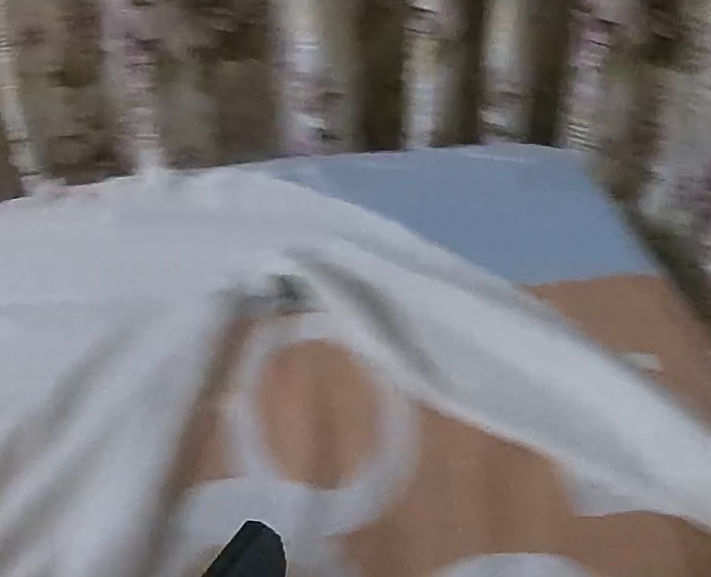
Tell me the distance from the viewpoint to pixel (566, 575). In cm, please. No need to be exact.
22

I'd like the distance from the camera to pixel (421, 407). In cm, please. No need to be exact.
31

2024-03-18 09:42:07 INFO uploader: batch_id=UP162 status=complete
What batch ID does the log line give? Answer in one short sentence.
The batch ID is UP162.

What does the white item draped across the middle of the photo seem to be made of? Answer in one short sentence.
It seems to be made of soft fabric.

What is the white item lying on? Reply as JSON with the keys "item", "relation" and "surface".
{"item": "white cloth", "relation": "on", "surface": "brown and blue patterned surface"}

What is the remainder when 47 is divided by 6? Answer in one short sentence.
The remainder is 5.

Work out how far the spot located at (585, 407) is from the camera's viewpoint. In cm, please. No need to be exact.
29

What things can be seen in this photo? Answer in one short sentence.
There is a white cloth, a brown and blue surface with white shapes, a dark tip at the bottom edge, and a backdrop of pale and dark vertical stripes.

